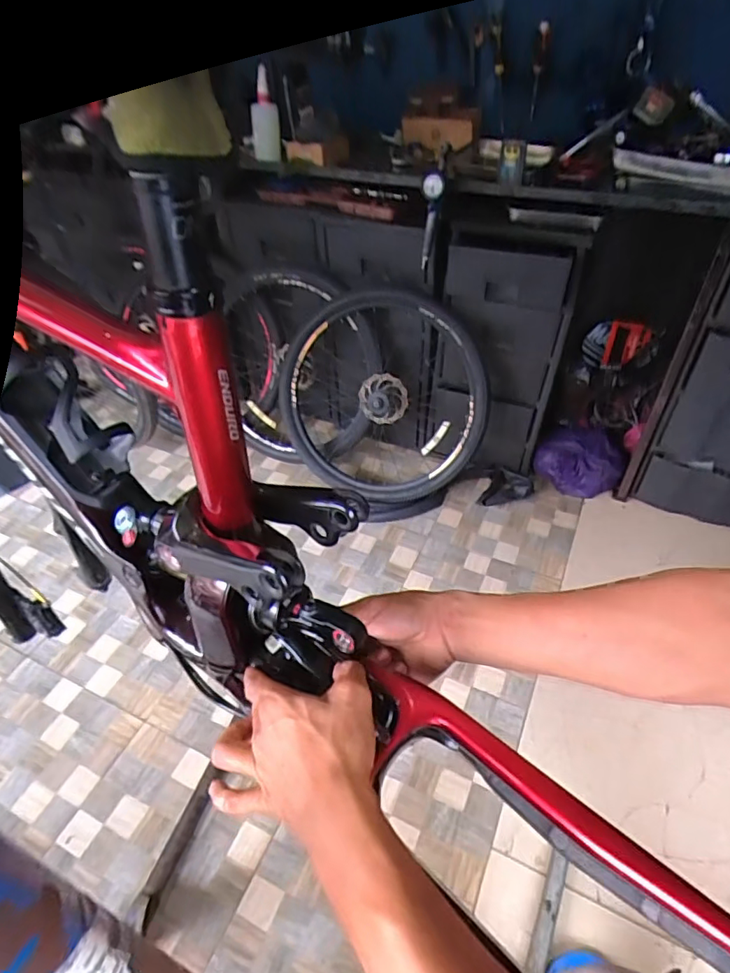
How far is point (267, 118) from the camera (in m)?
1.50
